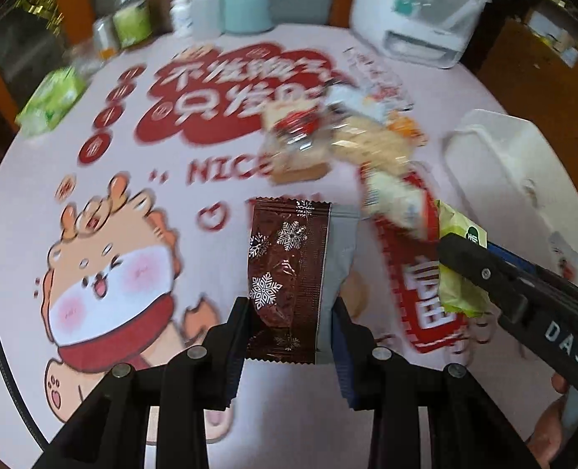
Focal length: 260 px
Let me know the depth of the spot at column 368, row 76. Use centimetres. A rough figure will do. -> 36 centimetres
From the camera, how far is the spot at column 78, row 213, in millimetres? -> 211 millimetres
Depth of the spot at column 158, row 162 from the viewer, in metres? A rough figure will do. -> 0.25 metres
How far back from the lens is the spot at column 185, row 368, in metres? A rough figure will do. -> 0.07 metres
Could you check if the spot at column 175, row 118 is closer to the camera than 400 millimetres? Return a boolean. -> True
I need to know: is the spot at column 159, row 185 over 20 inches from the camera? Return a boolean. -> False
